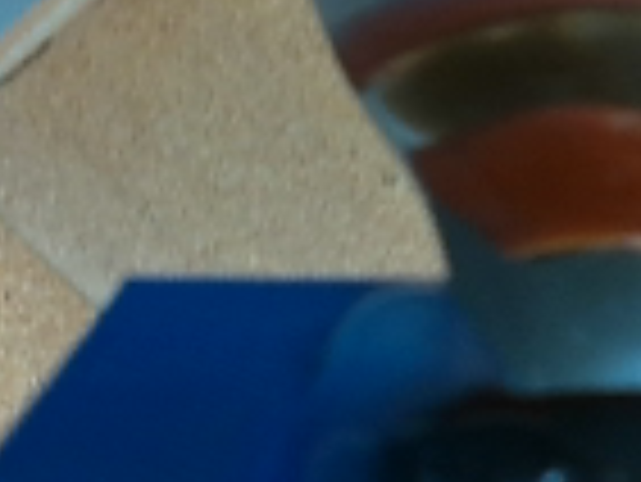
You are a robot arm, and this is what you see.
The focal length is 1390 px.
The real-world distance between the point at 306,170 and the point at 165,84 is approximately 4.7 centimetres.
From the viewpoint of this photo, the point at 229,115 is 38.9 centimetres away.
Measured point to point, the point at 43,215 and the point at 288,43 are 8.1 centimetres apart.
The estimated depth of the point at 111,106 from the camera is 39.3 centimetres.
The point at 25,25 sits 33.0 centimetres from the camera.
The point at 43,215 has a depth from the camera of 39.0 centimetres.
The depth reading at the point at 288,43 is 39.0 centimetres.
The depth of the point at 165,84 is 39.2 centimetres.
